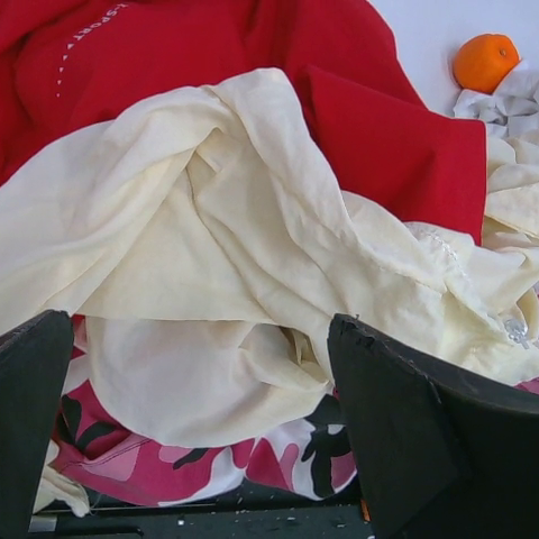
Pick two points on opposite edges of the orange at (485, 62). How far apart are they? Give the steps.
Real span ~ 6.9 cm
Opposite edges: (464, 43), (503, 78)
Span in pixels = sqrt((503 - 464)**2 + (78 - 43)**2) = 52 px
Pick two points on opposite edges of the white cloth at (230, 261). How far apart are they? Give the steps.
Real span ~ 19.8 cm
Opposite edges: (193, 88), (266, 431)
Span in pixels = sqrt((266 - 193)**2 + (431 - 88)**2) = 351 px
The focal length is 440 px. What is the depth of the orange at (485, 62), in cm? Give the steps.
Depth = focal length * real span / span in pixels = 440 * 6.9 / 52 = 58.4 cm
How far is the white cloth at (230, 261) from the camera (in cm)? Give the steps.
Depth = focal length * real span / span in pixels = 440 * 19.8 / 351 = 24.8 cm
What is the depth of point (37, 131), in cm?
33.5
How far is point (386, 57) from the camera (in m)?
0.327
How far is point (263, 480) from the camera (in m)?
0.343
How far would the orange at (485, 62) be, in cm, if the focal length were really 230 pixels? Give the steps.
Depth = focal length * real span / span in pixels = 230 * 6.9 / 52 = 30.5 cm
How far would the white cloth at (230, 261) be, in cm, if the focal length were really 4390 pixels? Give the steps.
Depth = focal length * real span / span in pixels = 4390 * 19.8 / 351 = 247.6 cm
